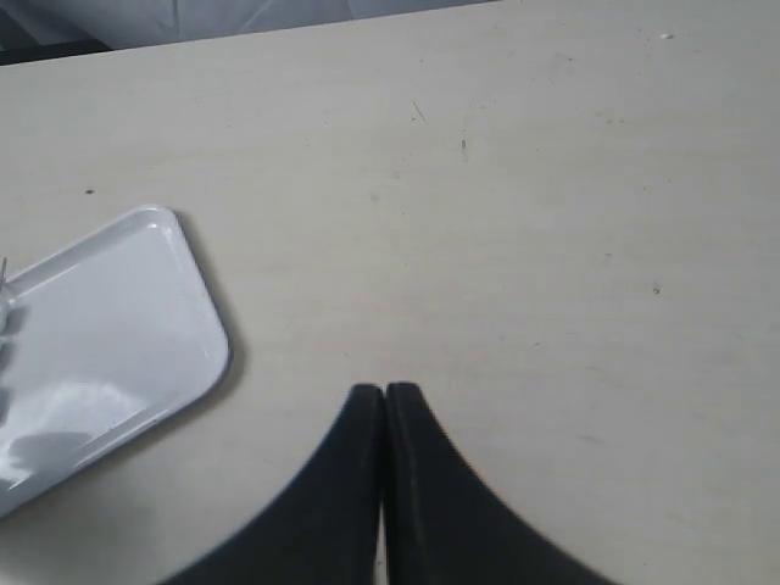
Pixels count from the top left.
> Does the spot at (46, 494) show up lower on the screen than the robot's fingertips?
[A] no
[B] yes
[B] yes
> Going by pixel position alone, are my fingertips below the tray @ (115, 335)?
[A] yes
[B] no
[A] yes
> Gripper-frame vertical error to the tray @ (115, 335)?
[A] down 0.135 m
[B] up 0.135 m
[A] down 0.135 m
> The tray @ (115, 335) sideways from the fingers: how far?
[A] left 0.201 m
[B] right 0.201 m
[A] left 0.201 m
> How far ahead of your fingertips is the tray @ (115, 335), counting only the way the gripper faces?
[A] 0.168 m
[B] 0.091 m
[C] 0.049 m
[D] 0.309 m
[D] 0.309 m
